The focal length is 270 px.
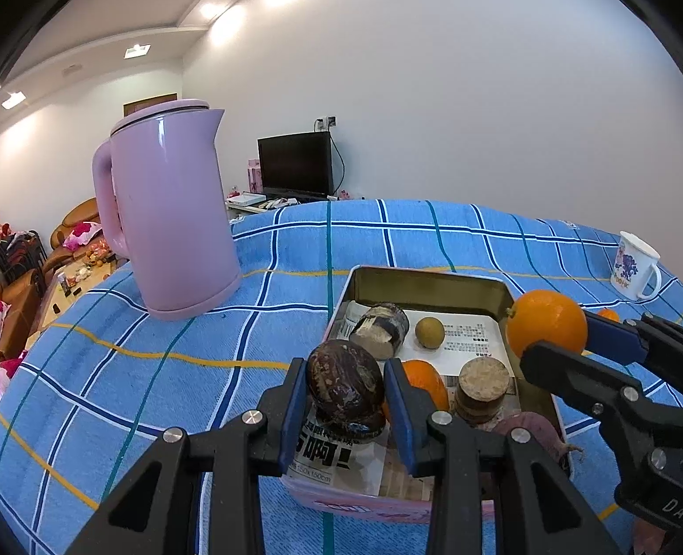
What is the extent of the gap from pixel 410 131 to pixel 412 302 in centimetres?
142.9

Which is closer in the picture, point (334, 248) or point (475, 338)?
point (475, 338)

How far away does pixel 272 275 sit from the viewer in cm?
32.7

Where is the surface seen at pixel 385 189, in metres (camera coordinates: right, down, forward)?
(0.275, -0.557, 1.622)

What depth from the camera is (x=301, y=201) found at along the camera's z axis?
1902mm

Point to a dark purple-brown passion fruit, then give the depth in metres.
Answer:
(344, 387), 0.100 metres

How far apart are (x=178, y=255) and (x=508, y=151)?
1.422 meters

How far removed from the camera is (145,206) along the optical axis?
20.7 centimetres

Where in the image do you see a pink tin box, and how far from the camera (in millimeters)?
(368,506), 85 millimeters

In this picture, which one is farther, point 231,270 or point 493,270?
point 493,270

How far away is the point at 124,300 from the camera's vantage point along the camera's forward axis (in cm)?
26.5

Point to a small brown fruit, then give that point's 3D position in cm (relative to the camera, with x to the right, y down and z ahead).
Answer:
(429,332), at (7.2, 4.4, 21.0)

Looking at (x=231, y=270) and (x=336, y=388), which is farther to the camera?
(x=231, y=270)

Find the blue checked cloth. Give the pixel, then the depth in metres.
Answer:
(121,367), 0.185 metres

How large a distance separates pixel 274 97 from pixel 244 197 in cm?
93.1

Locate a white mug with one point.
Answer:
(634, 266)

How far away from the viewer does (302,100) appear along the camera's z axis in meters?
1.725

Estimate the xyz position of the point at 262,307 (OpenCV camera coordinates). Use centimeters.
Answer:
(-8.3, 3.1, 27.3)

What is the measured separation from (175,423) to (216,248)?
0.187 meters

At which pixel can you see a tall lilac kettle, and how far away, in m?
(170, 209), 0.220 m

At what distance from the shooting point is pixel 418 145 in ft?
4.474

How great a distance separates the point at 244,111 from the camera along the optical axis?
7.132ft

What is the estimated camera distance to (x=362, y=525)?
0.318 ft
